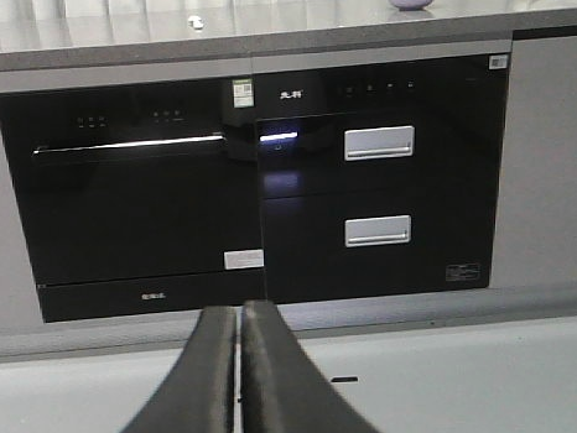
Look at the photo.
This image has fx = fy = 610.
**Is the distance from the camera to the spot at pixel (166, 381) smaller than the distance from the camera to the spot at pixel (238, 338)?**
yes

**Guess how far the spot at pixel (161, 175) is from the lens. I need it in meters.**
1.44 m

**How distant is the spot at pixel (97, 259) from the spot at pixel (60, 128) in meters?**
0.35 m

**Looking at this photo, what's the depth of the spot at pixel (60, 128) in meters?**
1.36 m

